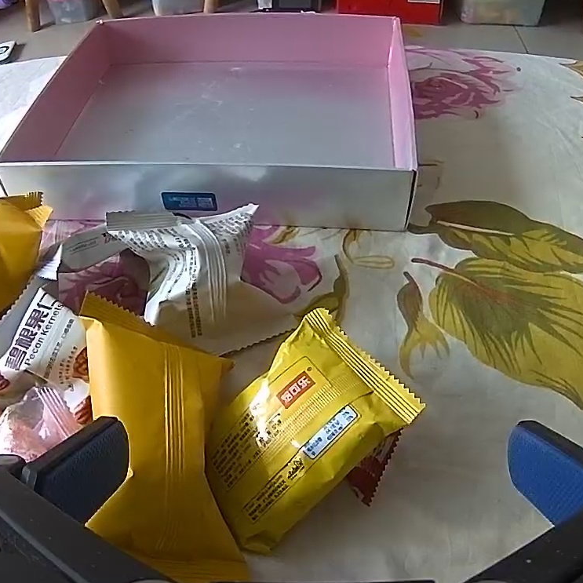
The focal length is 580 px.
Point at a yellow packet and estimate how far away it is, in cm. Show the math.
Location: (324, 404)
Edge pixels: (244, 390), (339, 482)
Span in pixels = √((339 - 244)² + (482 - 390)²) = 132 px
Real span ≈ 5.2 cm
Depth = focal length · real span / span in pixels = 580 · 5.2 / 132 = 22.8 cm
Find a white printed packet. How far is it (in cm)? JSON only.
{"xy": [202, 301], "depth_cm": 25.7}
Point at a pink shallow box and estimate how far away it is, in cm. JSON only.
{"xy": [289, 114], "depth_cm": 40.5}
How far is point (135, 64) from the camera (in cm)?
45.2
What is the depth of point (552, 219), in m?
0.34
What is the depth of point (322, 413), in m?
0.21
